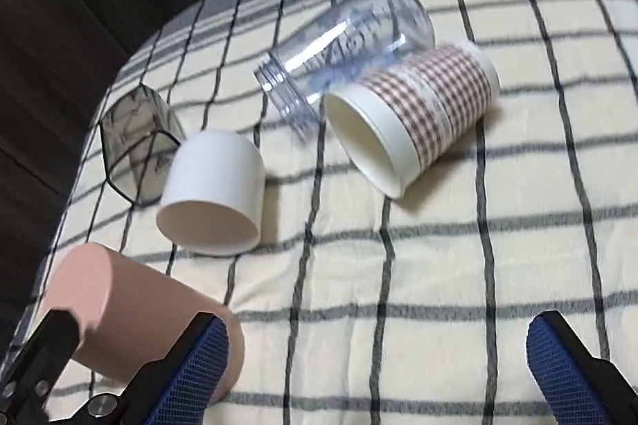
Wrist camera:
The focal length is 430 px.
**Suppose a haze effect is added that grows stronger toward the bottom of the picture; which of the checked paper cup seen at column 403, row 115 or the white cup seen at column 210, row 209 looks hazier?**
The white cup

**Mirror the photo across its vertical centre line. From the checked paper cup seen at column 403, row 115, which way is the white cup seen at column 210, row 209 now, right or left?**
Right

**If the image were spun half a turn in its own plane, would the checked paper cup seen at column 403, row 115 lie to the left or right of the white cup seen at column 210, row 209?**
Left

